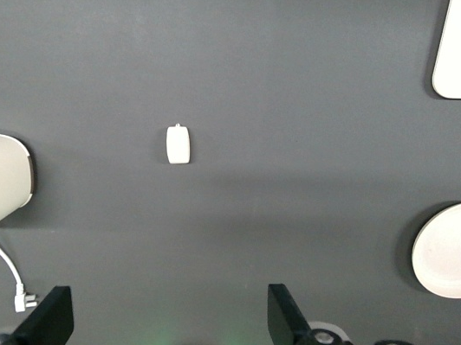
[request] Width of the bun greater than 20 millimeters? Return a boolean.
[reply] true
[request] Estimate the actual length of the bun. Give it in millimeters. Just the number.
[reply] 69
